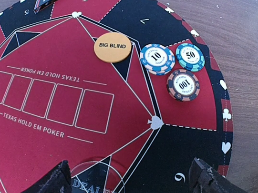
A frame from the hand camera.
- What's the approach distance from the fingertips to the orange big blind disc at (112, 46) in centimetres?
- Approximately 15 cm
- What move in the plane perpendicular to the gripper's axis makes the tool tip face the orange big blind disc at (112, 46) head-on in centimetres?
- Left by 2 cm, up by 5 cm
